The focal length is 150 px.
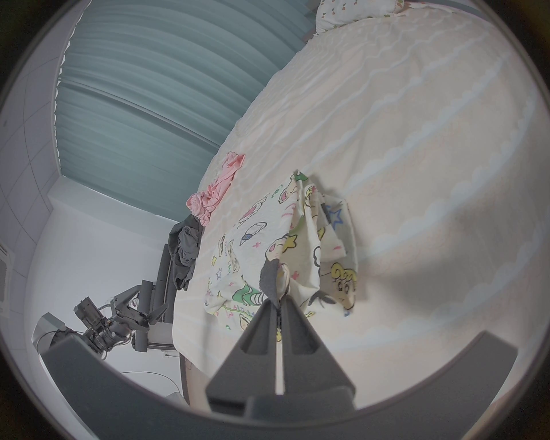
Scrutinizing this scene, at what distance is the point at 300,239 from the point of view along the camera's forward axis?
0.400 ft

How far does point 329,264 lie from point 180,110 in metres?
1.70

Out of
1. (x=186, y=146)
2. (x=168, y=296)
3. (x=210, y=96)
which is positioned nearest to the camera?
(x=210, y=96)

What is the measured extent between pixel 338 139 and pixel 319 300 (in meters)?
0.21

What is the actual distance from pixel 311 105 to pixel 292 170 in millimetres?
173

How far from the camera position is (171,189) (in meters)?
1.77

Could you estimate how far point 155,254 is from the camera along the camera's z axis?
1.89m

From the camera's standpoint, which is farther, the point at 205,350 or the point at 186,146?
the point at 186,146

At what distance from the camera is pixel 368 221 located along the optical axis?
13.1 centimetres

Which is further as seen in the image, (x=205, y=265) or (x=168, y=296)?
(x=168, y=296)

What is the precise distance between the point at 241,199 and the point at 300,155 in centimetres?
19.7

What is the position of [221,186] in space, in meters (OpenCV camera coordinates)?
(-0.203, -0.129, 0.539)

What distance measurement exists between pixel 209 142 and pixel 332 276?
1.70m

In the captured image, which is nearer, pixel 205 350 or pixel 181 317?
pixel 205 350

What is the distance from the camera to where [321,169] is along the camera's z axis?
20.1 centimetres

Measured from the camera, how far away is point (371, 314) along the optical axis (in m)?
0.10

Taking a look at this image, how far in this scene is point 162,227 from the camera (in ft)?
6.89

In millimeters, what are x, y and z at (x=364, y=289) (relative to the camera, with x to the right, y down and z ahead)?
(79, 60, 111)

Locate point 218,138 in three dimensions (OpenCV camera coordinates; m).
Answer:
(-0.580, -0.851, 1.371)

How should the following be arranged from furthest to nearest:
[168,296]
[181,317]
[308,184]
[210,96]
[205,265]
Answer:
[168,296]
[210,96]
[181,317]
[205,265]
[308,184]

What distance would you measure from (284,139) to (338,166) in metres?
0.18

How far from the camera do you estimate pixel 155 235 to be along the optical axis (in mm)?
1980

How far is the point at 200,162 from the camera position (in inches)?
60.79
